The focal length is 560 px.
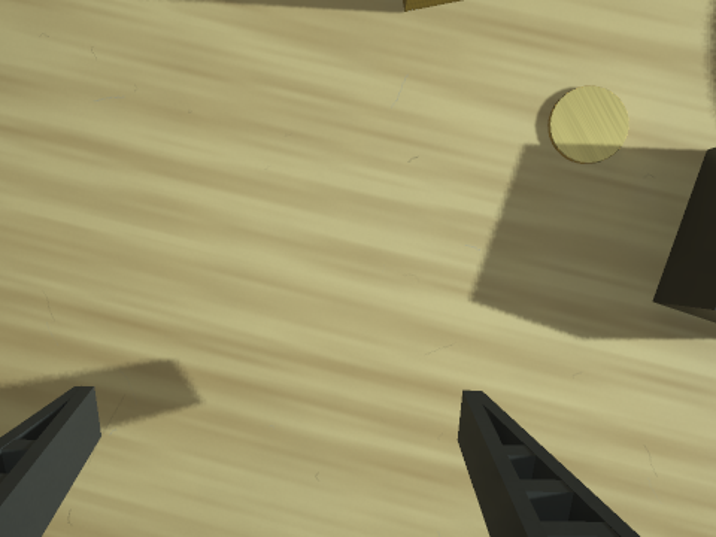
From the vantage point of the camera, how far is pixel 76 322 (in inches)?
6.49

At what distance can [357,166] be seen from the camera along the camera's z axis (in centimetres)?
16.5

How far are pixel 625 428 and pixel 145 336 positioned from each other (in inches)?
5.62

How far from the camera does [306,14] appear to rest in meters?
0.16

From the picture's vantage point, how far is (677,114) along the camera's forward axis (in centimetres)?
16.5

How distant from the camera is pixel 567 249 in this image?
0.542 feet

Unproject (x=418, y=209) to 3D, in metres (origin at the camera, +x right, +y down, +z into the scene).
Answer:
(0.018, -0.017, 0.165)

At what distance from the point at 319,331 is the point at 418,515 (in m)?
0.06

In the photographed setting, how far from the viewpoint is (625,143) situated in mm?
165

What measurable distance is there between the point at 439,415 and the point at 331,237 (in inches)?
2.39

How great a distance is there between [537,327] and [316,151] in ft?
0.27

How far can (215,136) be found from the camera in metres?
0.16

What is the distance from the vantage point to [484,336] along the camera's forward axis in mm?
165

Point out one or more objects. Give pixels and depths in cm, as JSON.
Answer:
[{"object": "coin", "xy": [588, 124], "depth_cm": 16.3}]

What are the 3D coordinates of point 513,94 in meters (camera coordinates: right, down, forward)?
(0.045, -0.050, 0.164)
